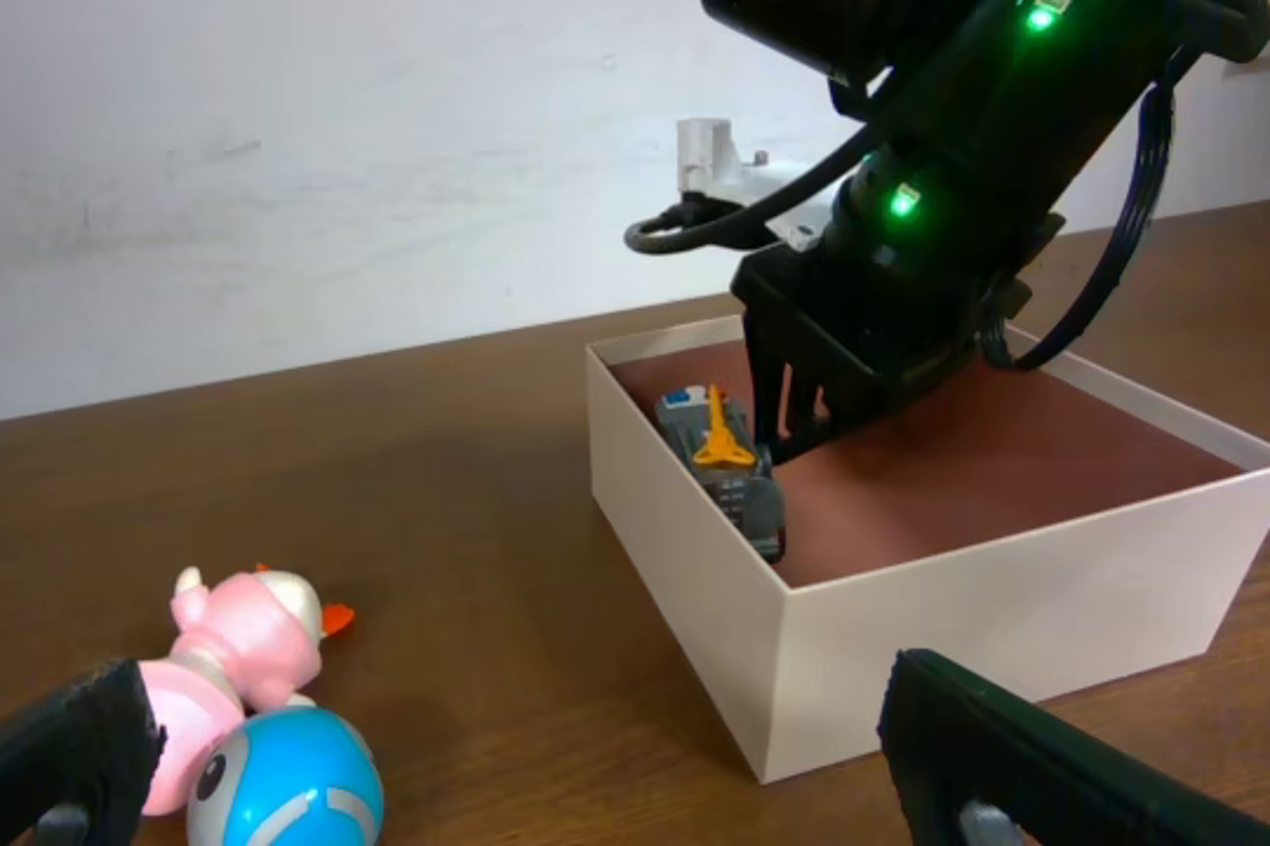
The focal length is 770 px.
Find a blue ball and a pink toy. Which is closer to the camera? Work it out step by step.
Blue ball: pixel (285, 790), depth ≈ 22.0 cm
Pink toy: pixel (245, 659), depth ≈ 29.7 cm
Depths: 22.0 < 29.7
Closer to the camera: blue ball
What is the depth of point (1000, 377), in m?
0.356
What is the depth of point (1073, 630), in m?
0.277
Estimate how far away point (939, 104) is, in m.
0.220
